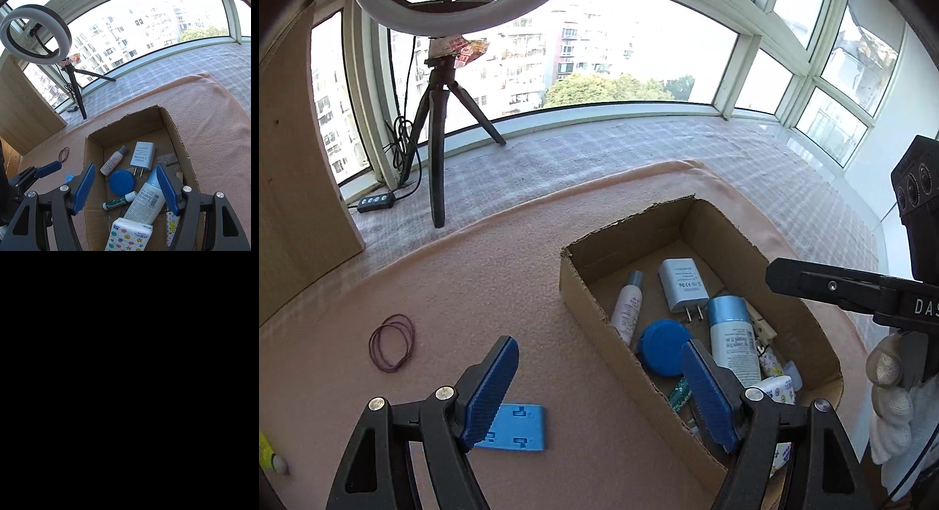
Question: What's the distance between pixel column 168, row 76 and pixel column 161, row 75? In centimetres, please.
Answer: Around 2.8 cm.

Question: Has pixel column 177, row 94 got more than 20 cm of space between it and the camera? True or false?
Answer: True.

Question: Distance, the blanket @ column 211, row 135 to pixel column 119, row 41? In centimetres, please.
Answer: Estimated: 44.4 cm.

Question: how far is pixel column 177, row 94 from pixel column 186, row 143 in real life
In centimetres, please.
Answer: Around 13.4 cm.

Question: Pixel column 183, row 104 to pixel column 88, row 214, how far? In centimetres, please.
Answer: Around 29.6 cm.

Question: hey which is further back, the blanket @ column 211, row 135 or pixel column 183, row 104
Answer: Pixel column 183, row 104.

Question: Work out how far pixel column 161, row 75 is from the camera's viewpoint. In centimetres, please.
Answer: About 35.2 cm.

